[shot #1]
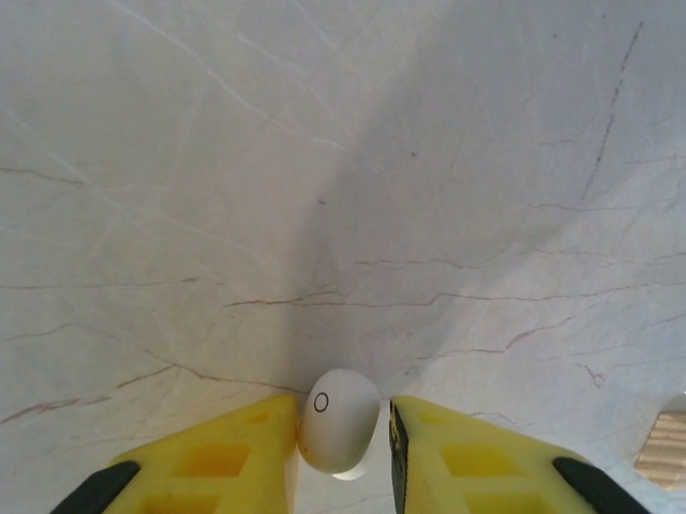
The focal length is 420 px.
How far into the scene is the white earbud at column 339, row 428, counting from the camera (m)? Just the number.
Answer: 0.087
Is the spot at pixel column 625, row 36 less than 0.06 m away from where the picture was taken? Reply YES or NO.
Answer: NO
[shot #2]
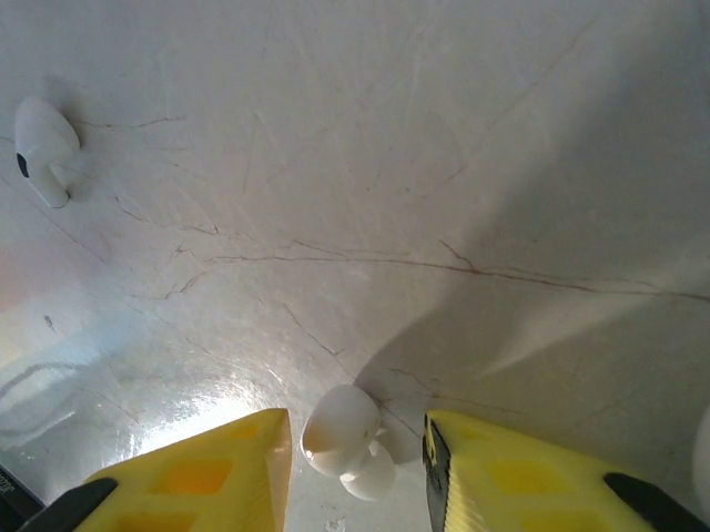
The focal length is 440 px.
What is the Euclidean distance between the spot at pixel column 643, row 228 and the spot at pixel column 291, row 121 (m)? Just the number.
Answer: 0.060
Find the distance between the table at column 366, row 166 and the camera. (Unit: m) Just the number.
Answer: 0.077
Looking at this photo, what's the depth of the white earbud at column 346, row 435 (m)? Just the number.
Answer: 0.088
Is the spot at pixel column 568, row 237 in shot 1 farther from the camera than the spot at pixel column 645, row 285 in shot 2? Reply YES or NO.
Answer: YES
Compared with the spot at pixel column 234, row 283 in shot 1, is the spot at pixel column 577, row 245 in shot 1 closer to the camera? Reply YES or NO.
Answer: NO
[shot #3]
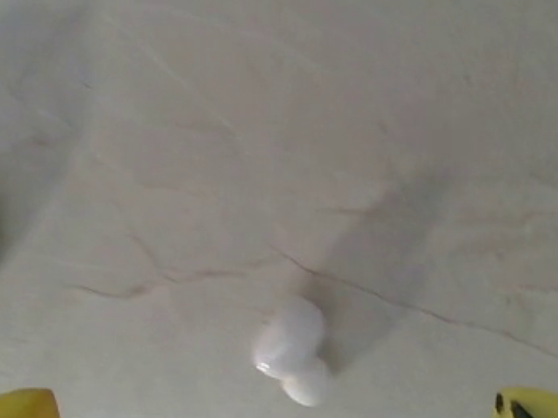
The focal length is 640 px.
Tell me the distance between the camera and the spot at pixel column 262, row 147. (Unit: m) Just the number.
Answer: 0.168
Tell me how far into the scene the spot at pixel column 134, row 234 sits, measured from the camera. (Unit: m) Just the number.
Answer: 0.182
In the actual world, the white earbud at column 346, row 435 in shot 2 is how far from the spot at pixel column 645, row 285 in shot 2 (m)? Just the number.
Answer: 0.059
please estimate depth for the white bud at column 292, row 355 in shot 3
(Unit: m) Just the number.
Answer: 0.168
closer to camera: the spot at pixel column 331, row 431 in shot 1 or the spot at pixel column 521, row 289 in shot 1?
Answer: spot at pixel column 331, row 431 in shot 1
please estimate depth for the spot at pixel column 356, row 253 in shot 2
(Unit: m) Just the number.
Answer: 0.085
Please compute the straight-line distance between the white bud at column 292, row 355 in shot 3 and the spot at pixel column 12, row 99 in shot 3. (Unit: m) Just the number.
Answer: 0.114
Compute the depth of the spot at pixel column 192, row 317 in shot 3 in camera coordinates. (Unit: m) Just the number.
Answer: 0.179
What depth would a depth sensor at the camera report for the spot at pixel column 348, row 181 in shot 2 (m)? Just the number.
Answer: 0.080
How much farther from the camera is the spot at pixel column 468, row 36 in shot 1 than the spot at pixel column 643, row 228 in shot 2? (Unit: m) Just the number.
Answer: 0.027
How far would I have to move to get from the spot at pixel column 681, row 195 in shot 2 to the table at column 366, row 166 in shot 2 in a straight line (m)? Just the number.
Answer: 0.046
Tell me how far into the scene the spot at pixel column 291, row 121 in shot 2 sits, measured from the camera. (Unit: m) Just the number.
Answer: 0.082
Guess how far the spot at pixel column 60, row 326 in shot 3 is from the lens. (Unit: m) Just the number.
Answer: 0.193
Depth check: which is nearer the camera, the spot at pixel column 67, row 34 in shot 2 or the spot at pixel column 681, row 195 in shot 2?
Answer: spot at pixel column 681, row 195 in shot 2
